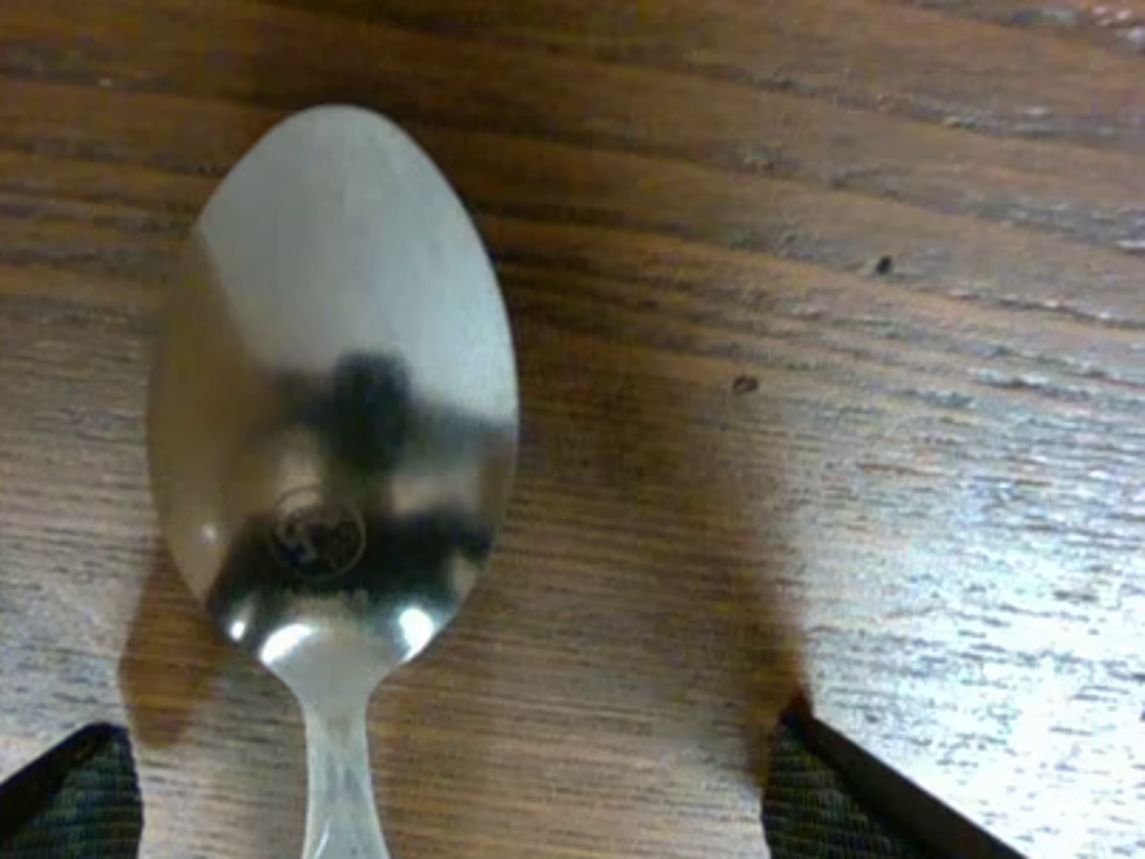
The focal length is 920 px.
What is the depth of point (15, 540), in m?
0.088
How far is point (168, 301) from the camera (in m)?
0.072
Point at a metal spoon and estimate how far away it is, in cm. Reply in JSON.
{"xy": [333, 403], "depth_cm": 6.7}
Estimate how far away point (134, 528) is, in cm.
8.7
